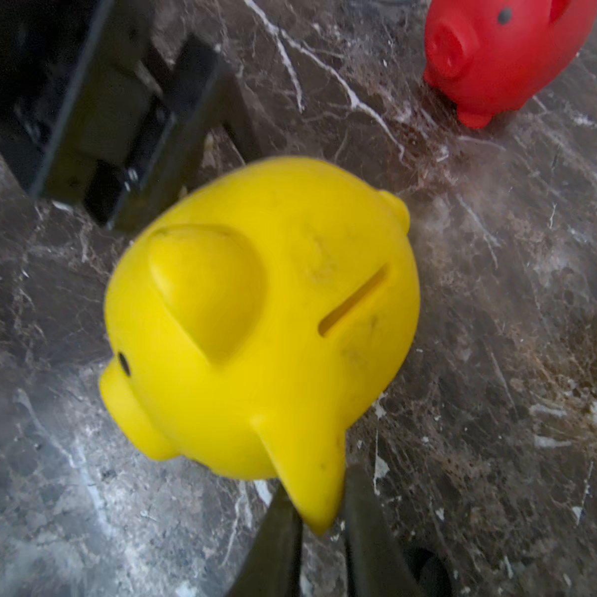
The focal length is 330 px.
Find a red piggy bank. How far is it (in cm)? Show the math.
Position in the image: (501, 52)
Edge pixels: (426, 64), (568, 64)
Size in pixels = 568 − 426 = 142 px
Actual size ≈ 9.7 cm
Depth = focal length × actual size / size in pixels = 330 × 9.7 / 142 = 22.5 cm
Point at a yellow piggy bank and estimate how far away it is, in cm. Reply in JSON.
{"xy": [260, 320], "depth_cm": 7.6}
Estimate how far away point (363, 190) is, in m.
0.097
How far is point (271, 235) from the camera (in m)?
0.081
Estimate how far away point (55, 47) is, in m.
0.100
